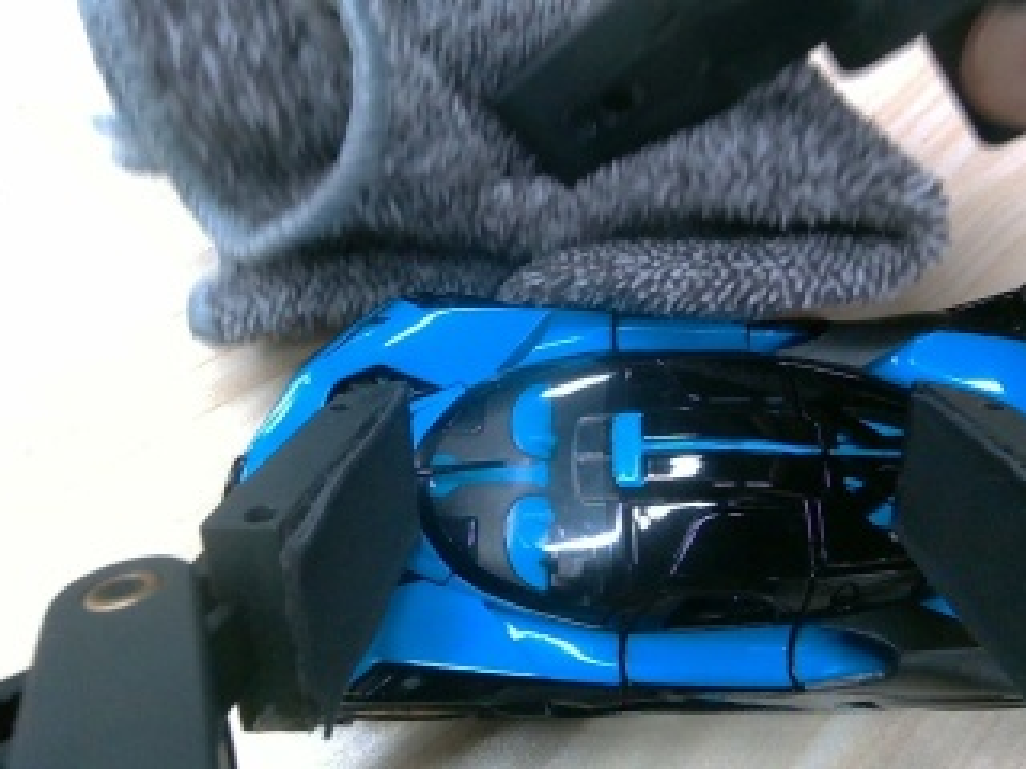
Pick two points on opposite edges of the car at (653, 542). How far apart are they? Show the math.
Actual span ~ 5.4 cm
Opposite edges: (649, 320), (657, 708)
Apparent span = sqrt((657 - 649)**2 + (708 - 320)**2) = 388 px
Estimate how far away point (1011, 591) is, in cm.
7.0
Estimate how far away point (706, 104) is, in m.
0.104
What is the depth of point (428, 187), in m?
0.120
